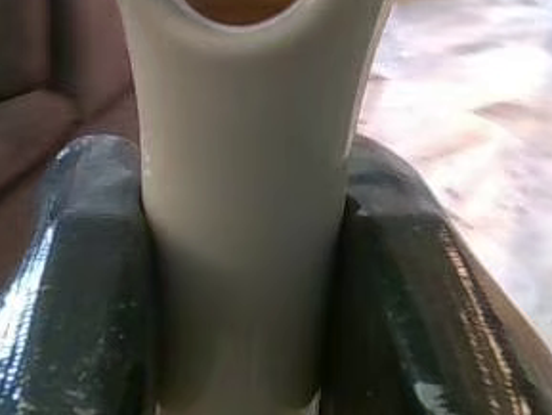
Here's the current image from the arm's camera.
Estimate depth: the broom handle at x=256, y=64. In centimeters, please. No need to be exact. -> 6 centimeters
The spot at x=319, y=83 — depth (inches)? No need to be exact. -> 3 inches
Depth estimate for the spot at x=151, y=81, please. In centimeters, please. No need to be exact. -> 7 centimeters
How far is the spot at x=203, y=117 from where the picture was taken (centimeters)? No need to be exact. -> 7 centimeters
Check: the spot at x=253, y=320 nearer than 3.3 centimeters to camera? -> no
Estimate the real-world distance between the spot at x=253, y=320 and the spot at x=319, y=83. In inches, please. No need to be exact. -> 1 inch
